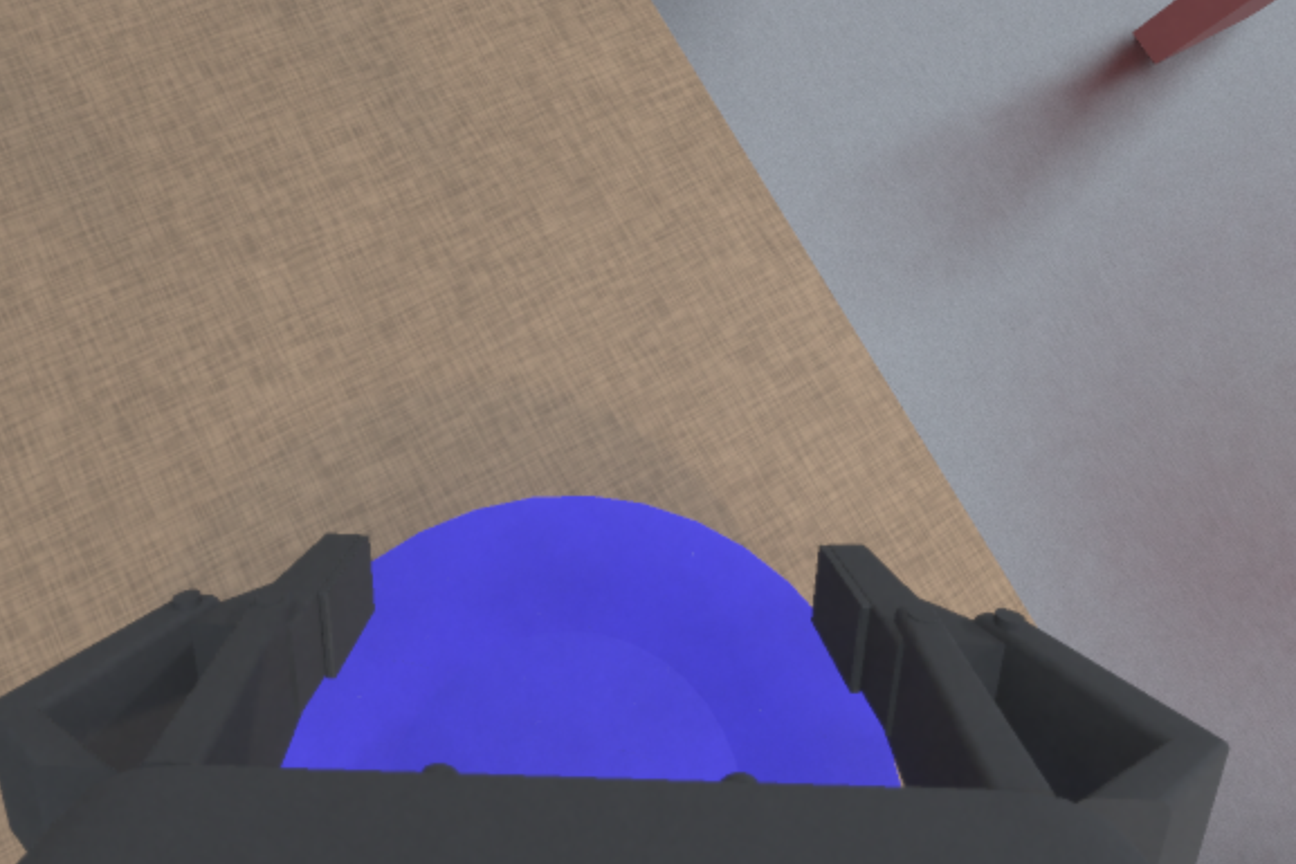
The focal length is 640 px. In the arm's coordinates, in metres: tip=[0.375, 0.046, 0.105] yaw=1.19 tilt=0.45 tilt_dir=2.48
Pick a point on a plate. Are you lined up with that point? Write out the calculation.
Plate: at (589, 658)
Spot straight below the gripper: (568, 558)
Offset right in the image ≈ 0.009 m
Offset up in the image ≈ -0.032 m
Image right, in the arm's axes = (cos(yaw), sin(yaw)) = (cos(1.19), sin(1.19)) = (0.372, 0.928)
Image up, in the arm's axes = (-sin(yaw), cos(yaw)) = (-0.928, 0.372)
Move = offset right × image right + offset up × image up = 0.009 × (0.372, 0.928) + (-0.032) × (-0.928, 0.372) = (0.033, -0.004) m
Goal = tip + move = (0.375, 0.046) + (0.033, -0.004) = (0.408, 0.042) m
Distance to move = √(0.033² + (-0.004)²) = 0.033 m
Lined up (within 0.02 m)? 0.033 ≥ 0.02, so no
